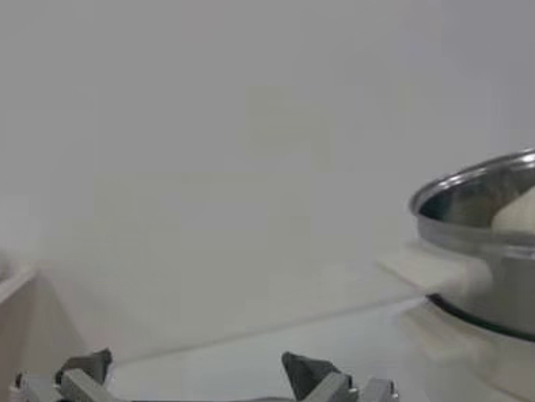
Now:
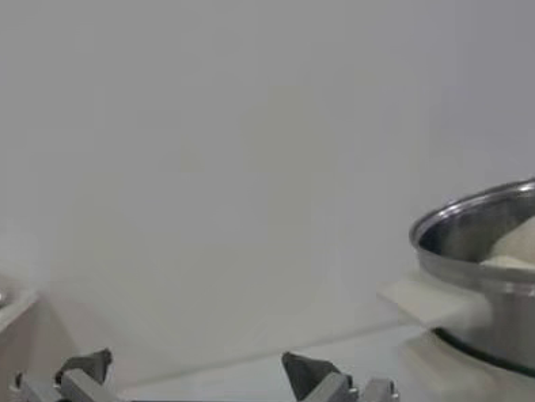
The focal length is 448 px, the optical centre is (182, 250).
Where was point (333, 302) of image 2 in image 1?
[331, 278]
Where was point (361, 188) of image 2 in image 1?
[361, 162]
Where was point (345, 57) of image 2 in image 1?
[346, 27]
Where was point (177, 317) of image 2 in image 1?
[174, 293]
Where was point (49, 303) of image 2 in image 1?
[46, 280]
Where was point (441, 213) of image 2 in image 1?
[443, 184]
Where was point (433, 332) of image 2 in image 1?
[431, 299]
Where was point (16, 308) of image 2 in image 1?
[12, 284]
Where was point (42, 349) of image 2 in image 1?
[39, 326]
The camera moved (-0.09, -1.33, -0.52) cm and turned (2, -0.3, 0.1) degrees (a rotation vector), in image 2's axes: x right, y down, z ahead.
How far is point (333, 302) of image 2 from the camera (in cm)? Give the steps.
In image 1: (331, 278)
Lens distortion: small
With the camera's turn undone = (331, 278) rotated by (-2, 0.3, -0.1) degrees = (334, 294)
Disparity in y = 294 - 302 = -8 px, too small to triangulate
Depth ≈ 70.0 cm
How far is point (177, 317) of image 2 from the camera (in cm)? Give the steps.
In image 1: (174, 293)
Lens distortion: small
With the camera's turn undone = (174, 293) rotated by (-2, 0.3, -0.1) degrees = (176, 309)
Disparity in y = 309 - 317 = -8 px, too small to triangulate
Depth ≈ 73.2 cm
